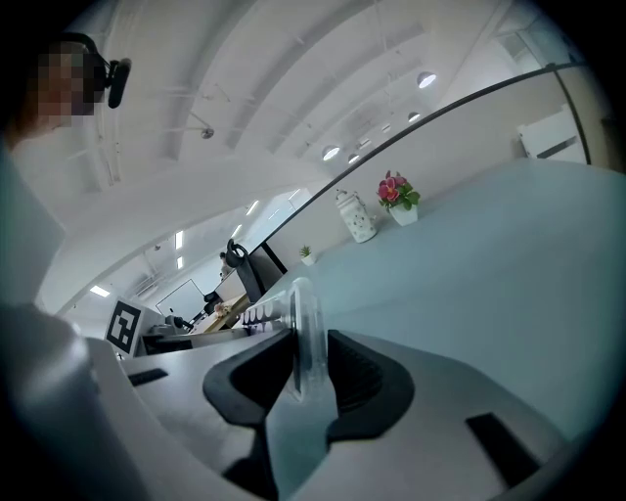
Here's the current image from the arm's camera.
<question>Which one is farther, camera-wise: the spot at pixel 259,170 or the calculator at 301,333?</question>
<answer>The spot at pixel 259,170</answer>
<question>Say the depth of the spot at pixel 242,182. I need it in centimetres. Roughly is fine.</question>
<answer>About 282 cm</answer>
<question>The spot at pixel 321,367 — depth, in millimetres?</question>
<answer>About 91 mm</answer>
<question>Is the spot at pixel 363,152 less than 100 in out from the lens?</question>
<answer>Nope</answer>
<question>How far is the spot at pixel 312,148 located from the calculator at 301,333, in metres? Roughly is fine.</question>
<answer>About 5.56 m</answer>
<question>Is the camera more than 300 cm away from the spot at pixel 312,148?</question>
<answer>Yep</answer>
